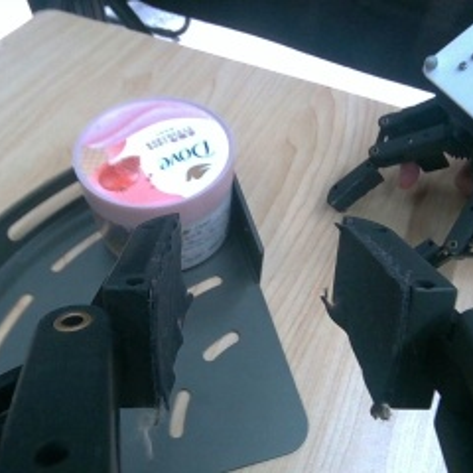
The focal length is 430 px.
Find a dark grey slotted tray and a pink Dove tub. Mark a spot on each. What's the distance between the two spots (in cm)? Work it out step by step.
Dark grey slotted tray: pixel (245, 424), depth ≈ 23.0 cm
Pink Dove tub: pixel (152, 156), depth ≈ 25.1 cm
Offset in the image plane ≈ 15.7 cm
Depth offset = 25.1 − 23.0 = 2.1 cm
Straight-line distance = √(offset in the image plane² + depth offset²) = √(15.7² + 2.1²) = 15.8 cm
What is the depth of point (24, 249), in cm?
29.2
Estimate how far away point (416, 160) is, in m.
0.296
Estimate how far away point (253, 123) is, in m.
0.380
